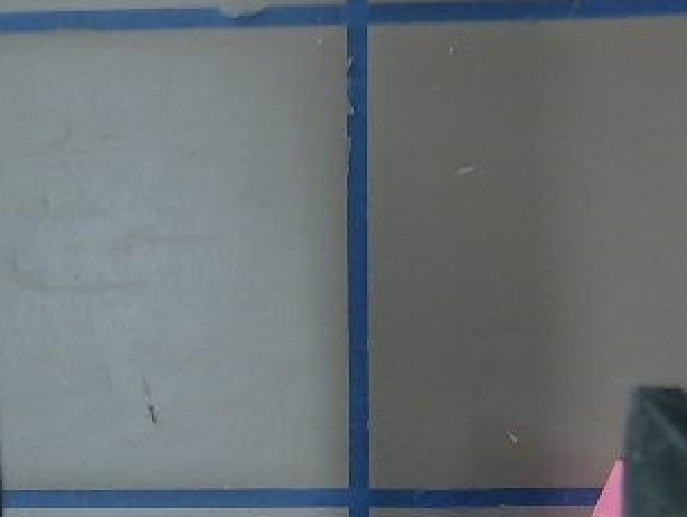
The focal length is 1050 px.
[request] Tell me how far it is between the surface at <388, 110> and the surface at <204, 108>. In inches, please.
[reply] approx. 3.4 inches
[request] distance from the surface at <287, 381> to the surface at <298, 348> in inches?
[reply] approx. 0.7 inches
[request] Does the surface at <242, 227> lie beyond 11 inches of the camera?
[reply] yes
[request] I need to know: is the surface at <287, 381> over 10 inches from the camera?
[reply] yes
